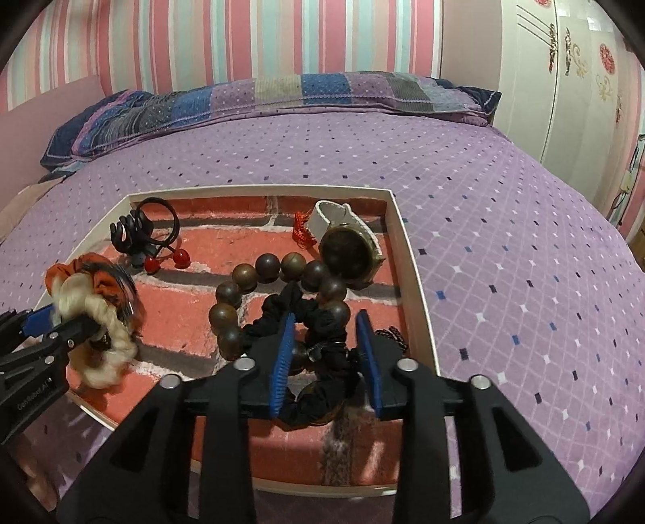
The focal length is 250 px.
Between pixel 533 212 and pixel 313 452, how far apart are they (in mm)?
409

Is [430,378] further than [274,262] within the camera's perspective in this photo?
No

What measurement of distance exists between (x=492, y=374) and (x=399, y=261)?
0.11 meters

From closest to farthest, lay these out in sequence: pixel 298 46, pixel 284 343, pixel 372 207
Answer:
pixel 284 343, pixel 372 207, pixel 298 46

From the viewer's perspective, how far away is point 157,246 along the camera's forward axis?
217 mm

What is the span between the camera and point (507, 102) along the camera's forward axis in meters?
0.69

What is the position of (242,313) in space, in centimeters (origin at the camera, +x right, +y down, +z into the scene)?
(-5.7, 4.0, 16.8)

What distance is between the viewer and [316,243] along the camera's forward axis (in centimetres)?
22.4

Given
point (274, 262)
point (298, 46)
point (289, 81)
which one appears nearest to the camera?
point (274, 262)

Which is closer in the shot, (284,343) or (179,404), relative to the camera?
(179,404)

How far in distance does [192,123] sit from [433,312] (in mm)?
916

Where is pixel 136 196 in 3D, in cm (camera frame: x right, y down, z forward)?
(-24.2, -7.8, 25.3)

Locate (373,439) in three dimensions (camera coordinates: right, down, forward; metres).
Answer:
(0.028, 0.098, 0.105)

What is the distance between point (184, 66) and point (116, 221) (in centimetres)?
147.9

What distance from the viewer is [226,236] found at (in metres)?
0.23

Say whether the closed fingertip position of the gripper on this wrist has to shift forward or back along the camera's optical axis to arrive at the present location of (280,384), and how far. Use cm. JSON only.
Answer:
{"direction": "back", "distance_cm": 5.6}

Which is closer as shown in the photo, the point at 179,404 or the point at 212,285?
the point at 179,404

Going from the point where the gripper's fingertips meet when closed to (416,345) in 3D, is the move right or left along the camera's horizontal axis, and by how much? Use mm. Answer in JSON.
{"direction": "right", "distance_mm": 55}

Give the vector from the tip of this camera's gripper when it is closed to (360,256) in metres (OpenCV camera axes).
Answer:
(0.026, -0.037, 0.042)

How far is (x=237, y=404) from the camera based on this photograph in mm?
57

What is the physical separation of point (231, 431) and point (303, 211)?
227mm

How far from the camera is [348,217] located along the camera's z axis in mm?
213

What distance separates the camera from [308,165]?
359 mm

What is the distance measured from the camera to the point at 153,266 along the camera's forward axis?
0.19m

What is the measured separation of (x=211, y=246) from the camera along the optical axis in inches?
8.71

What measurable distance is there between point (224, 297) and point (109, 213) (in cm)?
22.3

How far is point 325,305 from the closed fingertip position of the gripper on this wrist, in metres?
0.03
